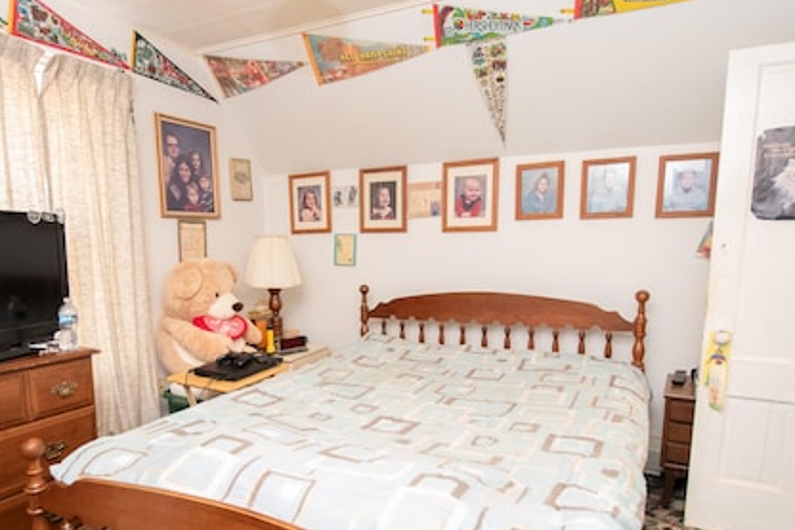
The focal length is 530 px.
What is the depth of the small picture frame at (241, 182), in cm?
420.7
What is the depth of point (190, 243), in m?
3.748
